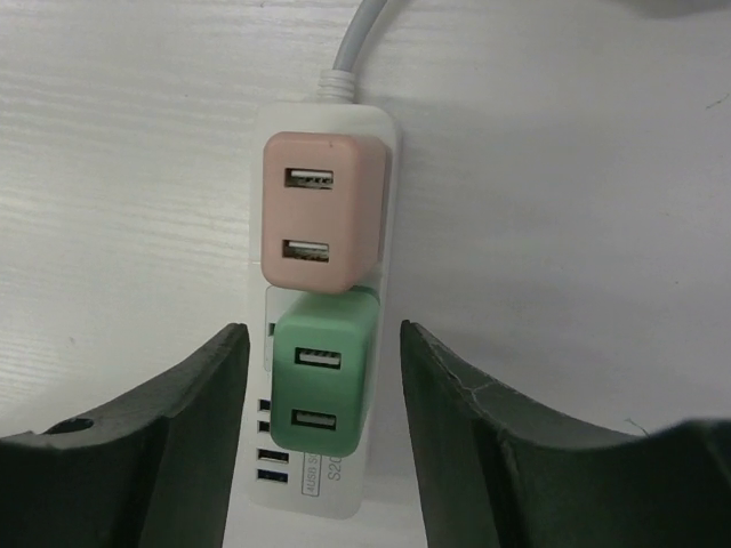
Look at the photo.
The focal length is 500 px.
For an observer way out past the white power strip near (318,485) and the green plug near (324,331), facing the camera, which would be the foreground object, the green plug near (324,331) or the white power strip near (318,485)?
the white power strip

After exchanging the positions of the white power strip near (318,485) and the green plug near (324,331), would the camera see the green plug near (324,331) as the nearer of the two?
no

